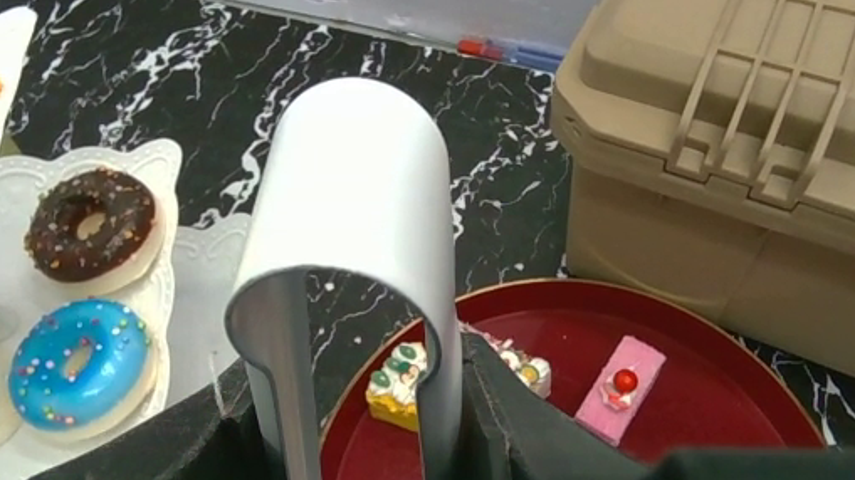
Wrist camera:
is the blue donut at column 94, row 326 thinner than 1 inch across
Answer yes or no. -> no
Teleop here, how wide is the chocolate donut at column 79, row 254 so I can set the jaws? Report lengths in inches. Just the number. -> 2.5
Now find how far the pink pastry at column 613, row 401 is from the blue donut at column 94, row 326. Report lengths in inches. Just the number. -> 11.1
